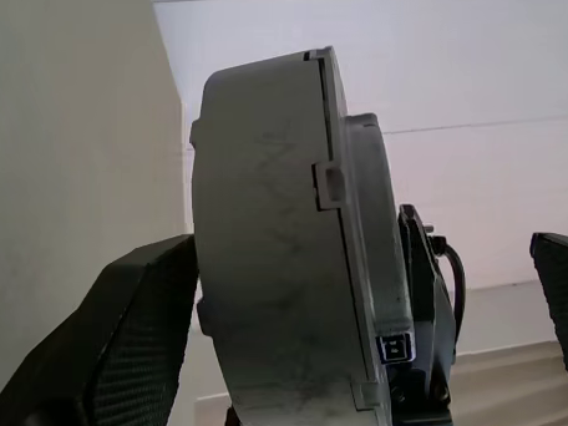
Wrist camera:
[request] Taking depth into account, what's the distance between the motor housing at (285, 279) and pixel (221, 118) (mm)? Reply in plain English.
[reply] They're about 34 millimetres apart.
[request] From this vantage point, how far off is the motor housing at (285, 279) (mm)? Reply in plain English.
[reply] Estimated at 85 millimetres.
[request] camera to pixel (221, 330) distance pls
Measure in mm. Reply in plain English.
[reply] It's 89 millimetres away.
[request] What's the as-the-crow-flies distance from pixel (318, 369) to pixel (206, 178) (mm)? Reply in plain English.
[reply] Looks like 40 millimetres.
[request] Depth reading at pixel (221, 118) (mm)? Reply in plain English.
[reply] Depth: 95 millimetres.
